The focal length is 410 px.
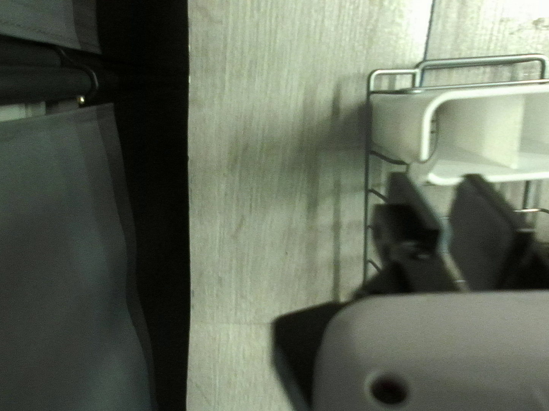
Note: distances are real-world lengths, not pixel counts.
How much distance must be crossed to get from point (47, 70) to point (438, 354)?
0.246 m

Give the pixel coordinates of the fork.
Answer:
(445,242)

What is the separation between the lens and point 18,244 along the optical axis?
0.204m

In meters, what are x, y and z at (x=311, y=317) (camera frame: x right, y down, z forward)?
(0.009, 0.028, 0.103)

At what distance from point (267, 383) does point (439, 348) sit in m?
0.307

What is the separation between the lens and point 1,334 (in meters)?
0.184

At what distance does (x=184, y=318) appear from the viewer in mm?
328

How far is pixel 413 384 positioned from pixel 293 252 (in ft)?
0.826

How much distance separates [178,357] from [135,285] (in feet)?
0.231

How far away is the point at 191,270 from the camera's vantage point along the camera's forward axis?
0.316 metres

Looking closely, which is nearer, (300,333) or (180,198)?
(300,333)

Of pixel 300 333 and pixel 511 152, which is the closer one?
pixel 300 333

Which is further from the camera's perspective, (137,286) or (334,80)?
(137,286)

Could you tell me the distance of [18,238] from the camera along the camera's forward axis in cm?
20.3

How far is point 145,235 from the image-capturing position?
1.108 feet

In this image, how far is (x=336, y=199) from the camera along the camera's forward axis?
1.012 feet

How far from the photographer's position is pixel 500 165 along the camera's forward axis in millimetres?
216

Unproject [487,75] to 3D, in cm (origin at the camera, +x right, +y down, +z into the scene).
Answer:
(15.0, -9.2, 29.0)
